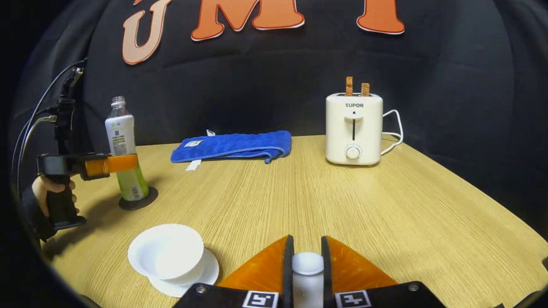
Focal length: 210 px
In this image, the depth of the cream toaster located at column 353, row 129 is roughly 41 cm.
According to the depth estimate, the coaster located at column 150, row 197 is 35 cm from the camera.
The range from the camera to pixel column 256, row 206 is 33 cm.
